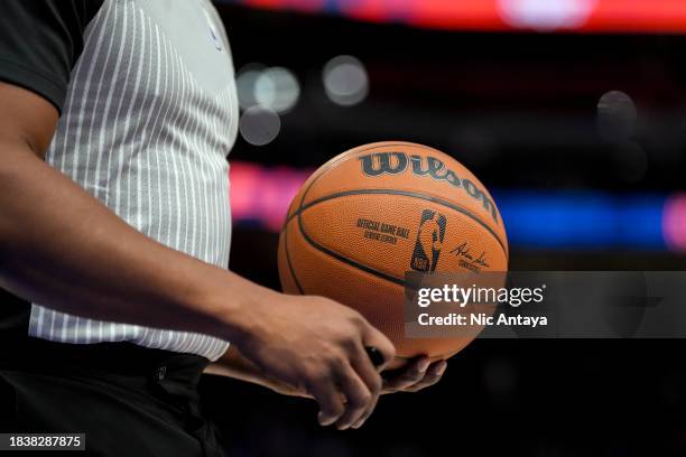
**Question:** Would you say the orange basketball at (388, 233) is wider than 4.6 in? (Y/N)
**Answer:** Y

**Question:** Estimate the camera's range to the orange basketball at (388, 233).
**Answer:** 136.7 cm

